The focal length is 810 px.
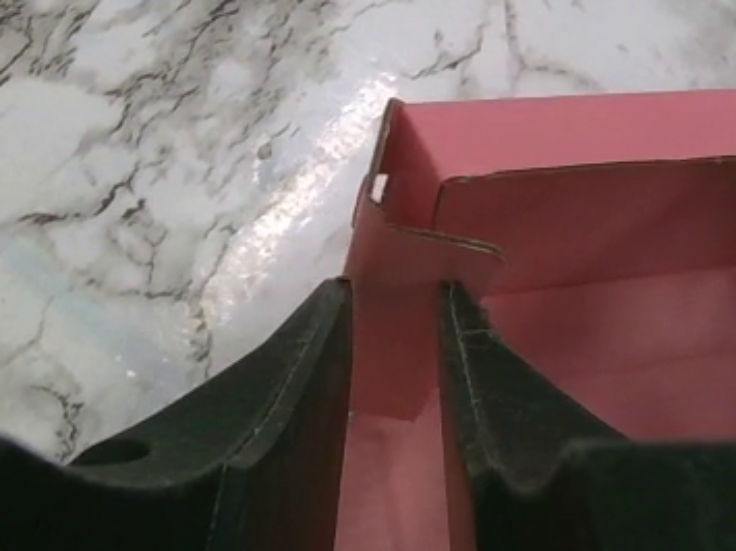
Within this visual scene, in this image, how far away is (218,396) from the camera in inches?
3.68

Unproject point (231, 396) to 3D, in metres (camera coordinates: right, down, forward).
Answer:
(-0.015, 0.013, 0.093)

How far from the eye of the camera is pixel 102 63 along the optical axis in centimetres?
21.7

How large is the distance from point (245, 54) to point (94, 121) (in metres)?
0.045

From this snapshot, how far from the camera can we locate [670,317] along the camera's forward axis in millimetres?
224

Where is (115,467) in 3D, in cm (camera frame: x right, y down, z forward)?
(-2.1, 1.6, 7.1)

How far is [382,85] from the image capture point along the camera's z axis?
23.3cm

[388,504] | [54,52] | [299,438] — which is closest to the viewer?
[299,438]

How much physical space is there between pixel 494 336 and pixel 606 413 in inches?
4.41

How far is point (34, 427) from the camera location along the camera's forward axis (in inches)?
7.48

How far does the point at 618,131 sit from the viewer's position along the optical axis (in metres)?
0.146

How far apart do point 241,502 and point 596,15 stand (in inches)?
9.25

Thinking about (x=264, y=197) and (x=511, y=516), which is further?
(x=264, y=197)

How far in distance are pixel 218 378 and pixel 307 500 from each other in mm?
18

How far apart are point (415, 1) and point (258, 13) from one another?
49mm

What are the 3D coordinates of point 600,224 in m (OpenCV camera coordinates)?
(0.055, -0.012, 0.189)

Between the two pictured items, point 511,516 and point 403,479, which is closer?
point 511,516

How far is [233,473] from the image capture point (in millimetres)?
67

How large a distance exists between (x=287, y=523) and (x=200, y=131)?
0.496 ft

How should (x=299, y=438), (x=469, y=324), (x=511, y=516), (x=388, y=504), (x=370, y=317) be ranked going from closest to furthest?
(x=511, y=516) → (x=299, y=438) → (x=469, y=324) → (x=370, y=317) → (x=388, y=504)

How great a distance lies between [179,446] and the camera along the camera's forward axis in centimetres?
7.8

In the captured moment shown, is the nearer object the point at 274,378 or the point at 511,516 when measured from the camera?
the point at 511,516

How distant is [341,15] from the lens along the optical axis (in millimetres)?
237
